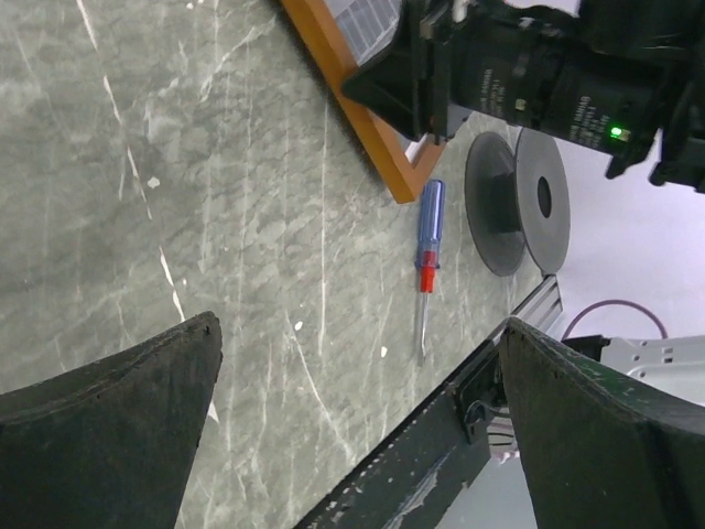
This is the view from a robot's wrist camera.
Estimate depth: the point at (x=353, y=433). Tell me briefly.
Roughly 39.5 cm.

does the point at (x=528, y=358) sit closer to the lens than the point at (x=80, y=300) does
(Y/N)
Y.

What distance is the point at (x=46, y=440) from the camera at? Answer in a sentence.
The point at (x=46, y=440) sits about 7.4 cm away.

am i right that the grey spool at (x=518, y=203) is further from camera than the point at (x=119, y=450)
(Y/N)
Y.

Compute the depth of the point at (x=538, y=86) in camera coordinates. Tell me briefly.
Depth: 25.6 cm.

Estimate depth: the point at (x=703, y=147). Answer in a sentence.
It's about 21.7 cm away.

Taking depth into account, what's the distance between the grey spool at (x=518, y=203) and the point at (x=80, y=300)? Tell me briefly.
Roughly 43.8 cm.

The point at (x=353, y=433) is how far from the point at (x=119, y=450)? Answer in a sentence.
I'd say 32.3 cm.

